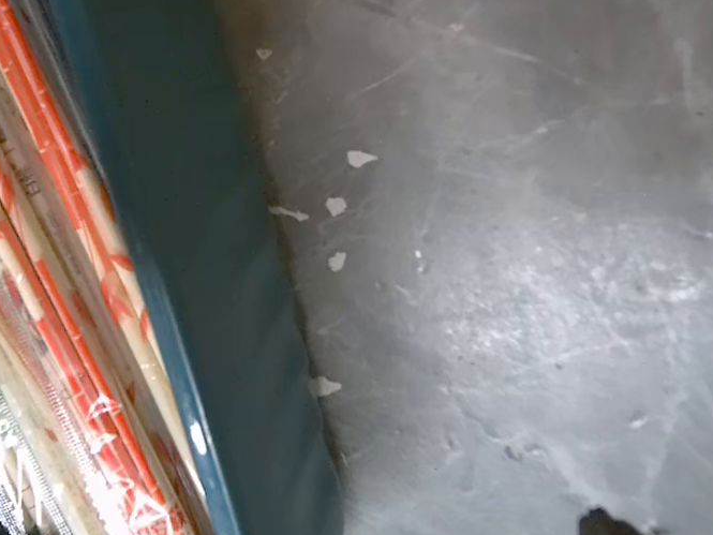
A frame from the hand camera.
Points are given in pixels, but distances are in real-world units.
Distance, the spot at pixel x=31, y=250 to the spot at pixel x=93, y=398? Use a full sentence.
Measured point to point, the spot at pixel x=31, y=250 and the spot at pixel x=93, y=398 are 0.04 m apart.
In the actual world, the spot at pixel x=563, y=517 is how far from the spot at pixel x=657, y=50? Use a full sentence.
The Euclidean distance from the spot at pixel x=563, y=517 to the spot at pixel x=657, y=50 measures 0.10 m.
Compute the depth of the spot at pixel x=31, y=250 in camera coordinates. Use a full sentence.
Looking through the camera, the spot at pixel x=31, y=250 is about 0.17 m away.
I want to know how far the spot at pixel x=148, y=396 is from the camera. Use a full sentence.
The estimated depth of the spot at pixel x=148, y=396 from the camera is 0.19 m.
